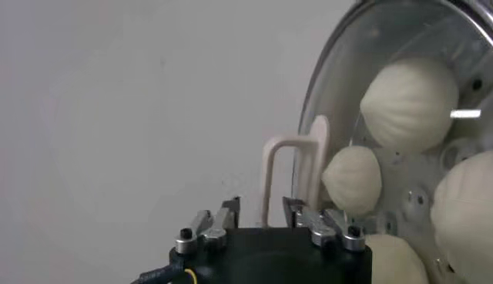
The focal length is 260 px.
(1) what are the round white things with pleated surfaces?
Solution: steamed buns
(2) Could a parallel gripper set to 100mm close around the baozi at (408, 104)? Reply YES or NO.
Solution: YES
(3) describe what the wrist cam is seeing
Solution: A black gripper with metal linkages is near the light-colored handle of a round container holding white steamed buns, against a plain light grey surface.
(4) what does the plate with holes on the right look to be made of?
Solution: metal
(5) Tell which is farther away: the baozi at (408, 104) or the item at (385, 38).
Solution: The item at (385, 38)
